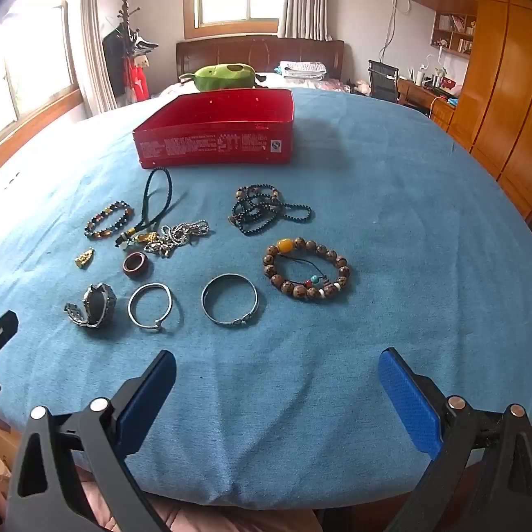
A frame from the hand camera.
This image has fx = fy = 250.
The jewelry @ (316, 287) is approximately 7.9 cm in width.
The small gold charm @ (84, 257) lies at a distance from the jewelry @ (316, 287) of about 26.4 cm.
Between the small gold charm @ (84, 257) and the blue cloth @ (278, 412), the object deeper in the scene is the small gold charm.
